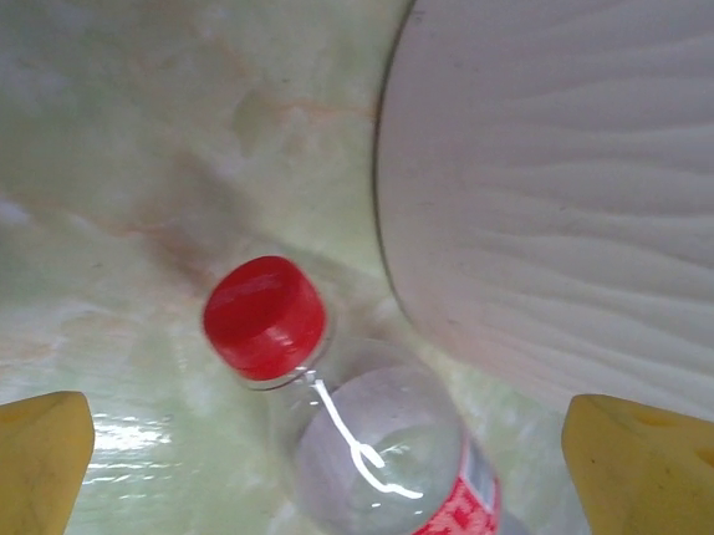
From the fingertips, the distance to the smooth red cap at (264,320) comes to 2.6 centimeters.
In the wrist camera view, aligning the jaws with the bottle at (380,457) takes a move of 1.6 centimeters right and 5.8 centimeters down.
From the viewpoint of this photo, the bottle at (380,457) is 14.8 centimeters away.
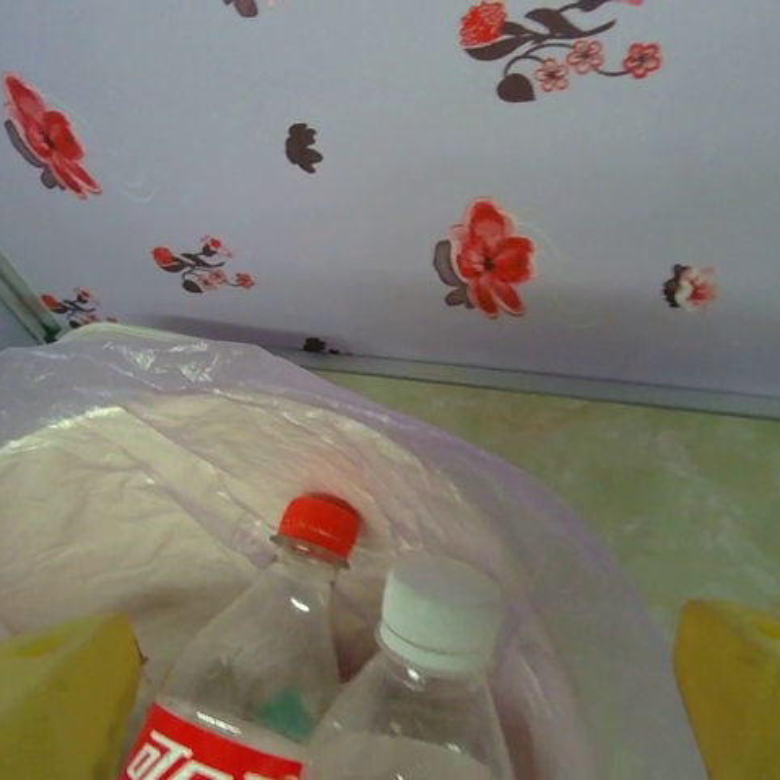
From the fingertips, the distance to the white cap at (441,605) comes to 7.4 centimeters.
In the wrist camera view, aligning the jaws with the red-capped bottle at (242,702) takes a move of 5.0 centimeters left and 10.3 centimeters down.
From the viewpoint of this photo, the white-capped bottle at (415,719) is 16.1 centimeters away.
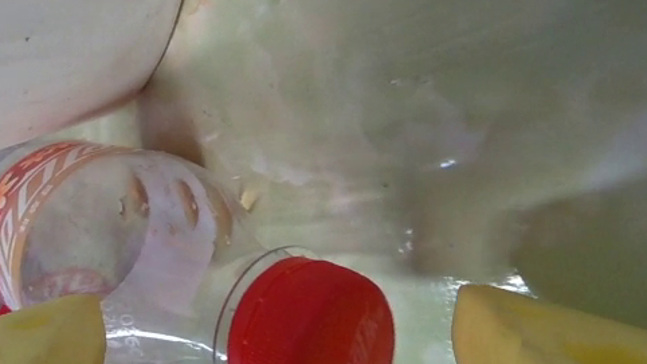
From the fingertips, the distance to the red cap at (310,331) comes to 1.1 centimeters.
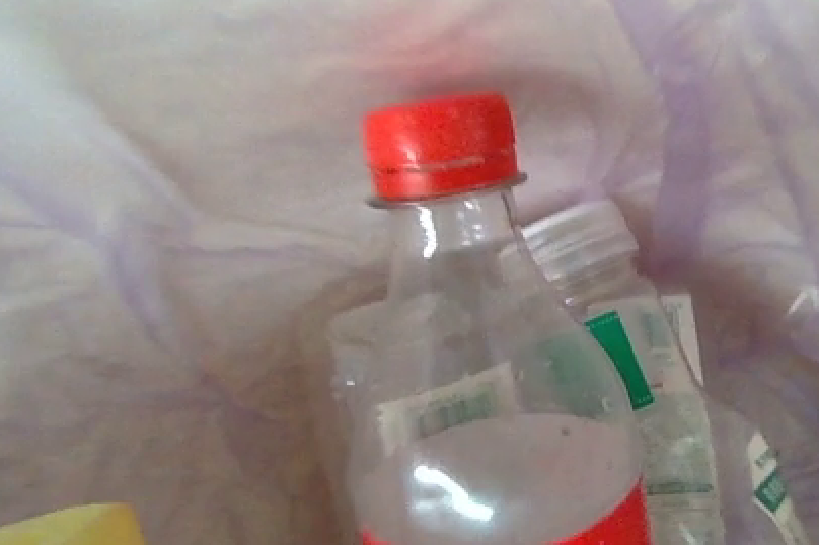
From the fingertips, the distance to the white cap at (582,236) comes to 14.9 centimeters.
